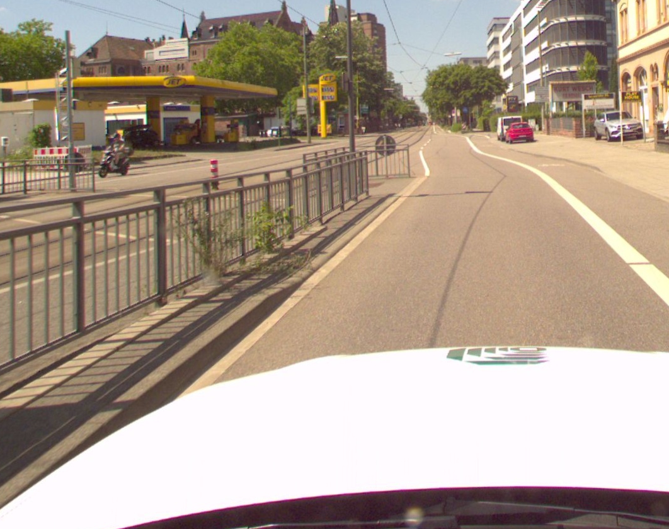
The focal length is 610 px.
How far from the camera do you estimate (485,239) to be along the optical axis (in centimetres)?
765

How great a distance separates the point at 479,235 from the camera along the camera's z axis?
8013mm

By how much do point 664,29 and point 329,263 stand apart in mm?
27075

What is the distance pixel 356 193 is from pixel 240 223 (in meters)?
5.66

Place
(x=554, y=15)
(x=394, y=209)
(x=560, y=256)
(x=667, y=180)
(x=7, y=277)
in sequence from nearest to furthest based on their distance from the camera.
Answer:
(x=7, y=277) < (x=560, y=256) < (x=394, y=209) < (x=667, y=180) < (x=554, y=15)

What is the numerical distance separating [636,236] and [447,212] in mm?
3382

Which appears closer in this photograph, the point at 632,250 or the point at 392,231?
the point at 632,250

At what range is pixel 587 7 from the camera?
215ft

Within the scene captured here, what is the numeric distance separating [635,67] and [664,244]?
1191 inches

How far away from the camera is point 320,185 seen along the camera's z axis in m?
9.76

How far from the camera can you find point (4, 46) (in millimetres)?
81818

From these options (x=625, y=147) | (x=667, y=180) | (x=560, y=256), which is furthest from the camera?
(x=625, y=147)

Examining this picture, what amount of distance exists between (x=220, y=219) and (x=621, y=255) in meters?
4.07

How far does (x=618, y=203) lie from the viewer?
9.83 m

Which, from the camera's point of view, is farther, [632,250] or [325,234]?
[325,234]

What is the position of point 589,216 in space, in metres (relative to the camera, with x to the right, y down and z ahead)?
(3.88, -0.60, 8.85)

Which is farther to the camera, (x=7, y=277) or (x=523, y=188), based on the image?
(x=523, y=188)

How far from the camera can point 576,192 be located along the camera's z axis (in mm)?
11896

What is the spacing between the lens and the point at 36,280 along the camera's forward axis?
4137 mm

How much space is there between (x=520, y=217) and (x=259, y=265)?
14.2ft

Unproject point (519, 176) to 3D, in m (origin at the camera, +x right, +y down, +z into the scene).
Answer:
(4.97, -2.16, 15.89)

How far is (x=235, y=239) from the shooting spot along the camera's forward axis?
601cm

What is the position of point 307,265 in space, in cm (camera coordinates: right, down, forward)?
(-22, -1, 677)
